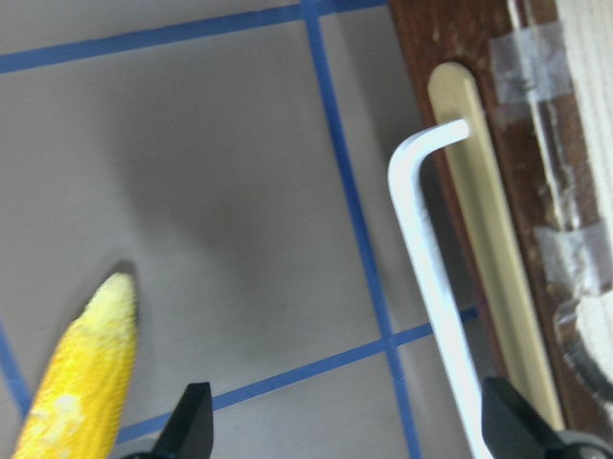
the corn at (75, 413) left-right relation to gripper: Left
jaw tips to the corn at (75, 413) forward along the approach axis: 8 cm
